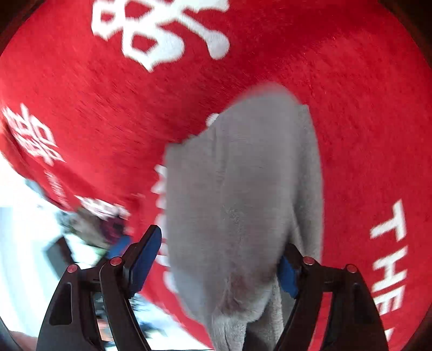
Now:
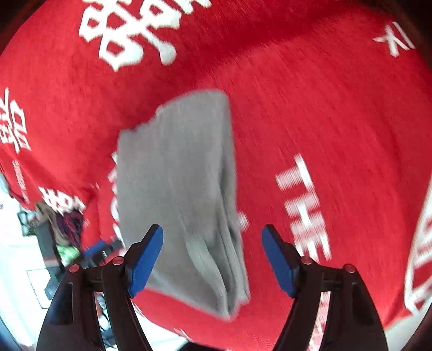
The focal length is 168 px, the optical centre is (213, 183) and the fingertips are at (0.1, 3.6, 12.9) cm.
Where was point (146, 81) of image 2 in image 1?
[192, 82]
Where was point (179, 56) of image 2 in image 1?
[233, 48]
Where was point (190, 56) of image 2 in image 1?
[248, 48]
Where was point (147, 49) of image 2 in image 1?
[189, 39]
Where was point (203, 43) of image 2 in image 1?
[263, 30]
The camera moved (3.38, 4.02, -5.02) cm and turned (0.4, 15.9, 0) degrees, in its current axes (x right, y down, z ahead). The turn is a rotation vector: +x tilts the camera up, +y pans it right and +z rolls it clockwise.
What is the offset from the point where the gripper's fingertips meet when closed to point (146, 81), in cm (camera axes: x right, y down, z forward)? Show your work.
In image 1: (192, 82)
Lens distortion: too large to triangulate
Depth ≈ 21.7 cm
Right of the camera ≈ -10.8 cm
Down from the camera ≈ -16.5 cm
From the fingertips = (right, down, depth) − fingertips = (-10.8, -16.5, 21.7) − (0.1, 3.6, 12.9) = (-10.9, -20.1, 8.8) cm
Is that point where the fingertips would close? no
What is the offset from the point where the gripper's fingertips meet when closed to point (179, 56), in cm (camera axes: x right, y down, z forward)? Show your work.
In image 1: (233, 48)
Lens distortion: too large to triangulate
Depth ≈ 19.0 cm
Right of the camera ≈ -5.0 cm
Down from the camera ≈ -18.7 cm
From the fingertips = (right, down, depth) − fingertips = (-5.0, -18.7, 19.0) − (0.1, 3.6, 12.9) = (-5.1, -22.3, 6.1) cm
Is that point where the fingertips would close? no
